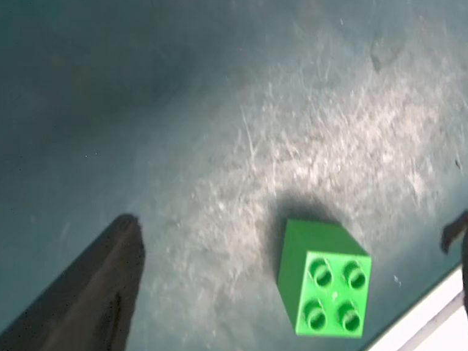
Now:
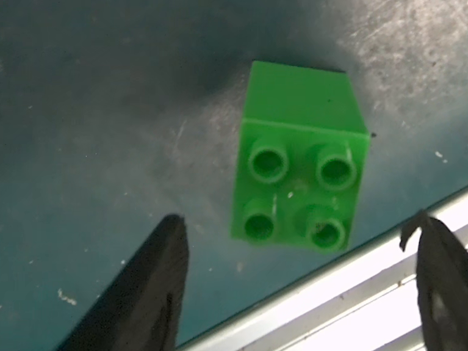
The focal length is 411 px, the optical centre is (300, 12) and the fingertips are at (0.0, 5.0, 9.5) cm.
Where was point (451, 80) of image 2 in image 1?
[400, 226]
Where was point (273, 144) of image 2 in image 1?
[324, 263]
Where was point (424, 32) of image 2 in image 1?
[383, 196]
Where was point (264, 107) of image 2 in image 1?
[311, 243]
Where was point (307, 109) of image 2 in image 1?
[335, 243]
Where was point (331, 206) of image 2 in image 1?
[356, 304]
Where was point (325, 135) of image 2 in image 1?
[348, 257]
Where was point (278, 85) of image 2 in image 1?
[312, 231]
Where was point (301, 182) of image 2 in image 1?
[340, 286]
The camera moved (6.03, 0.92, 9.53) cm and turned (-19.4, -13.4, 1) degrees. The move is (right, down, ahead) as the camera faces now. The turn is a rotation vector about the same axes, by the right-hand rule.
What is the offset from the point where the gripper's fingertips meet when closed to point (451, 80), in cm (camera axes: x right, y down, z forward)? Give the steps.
Match in image 1: (400, 226)
Lens distortion: small
Corrected for the turn = (400, 226) rotated by (19.4, 13.4, -1) degrees = (495, 78)
Parallax in x = 495 - 451 = 44 px
Pixels from centre = 495 - 300 = 195 px
Depth = (focal length * move right - pixels from centre * move ahead) / parallax = (411 * 6.03 - 195 * 9.53) / 44 = (2478.33 - 1858.35) / 44 = 619.98 / 44 = 14.1 cm
Right of the camera = (x - centre x) * depth / focal length = (451 - 300) * 14.1 / 411 = 5.2 cm
Down from the camera = (y - centre y) * depth / focal length = (80 - 12) * 14.1 / 411 = 2.3 cm
Offset = (right, down, depth) - fingertips = (5.2, 2.3, 14.1) - (0.0, 5.0, 9.5) = (5.2, -2.7, 4.6) cm
Is that point where the fingertips would close? no
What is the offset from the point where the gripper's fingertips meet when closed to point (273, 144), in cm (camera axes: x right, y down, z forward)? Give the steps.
Match in image 1: (324, 263)
Lens distortion: small
Corrected for the turn = (324, 263) rotated by (19.4, 13.4, -1) degrees = (418, 104)
Parallax in x = 418 - 273 = 145 px
Pixels from centre = 418 - 300 = 118 px
Depth = (focal length * move right - pixels from centre * move ahead) / parallax = (411 * 6.03 - 118 * 9.53) / 145 = (2478.33 - 1124.54) / 145 = 1353.79 / 145 = 9.3 cm
Right of the camera ≈ -0.6 cm
Down from the camera ≈ 2.8 cm
Offset = (right, down, depth) - fingertips = (-0.6, 2.8, 9.3) - (0.0, 5.0, 9.5) = (-0.6, -2.2, -0.2) cm
Is that point where the fingertips would close? no
